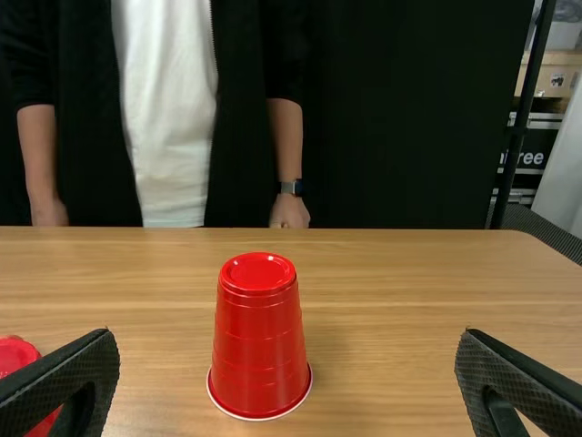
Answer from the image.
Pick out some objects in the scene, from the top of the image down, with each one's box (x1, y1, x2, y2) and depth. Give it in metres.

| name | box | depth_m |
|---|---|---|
| smartwatch | [280, 179, 304, 197] | 0.696 |
| red plastic cup | [206, 253, 312, 421] | 0.281 |

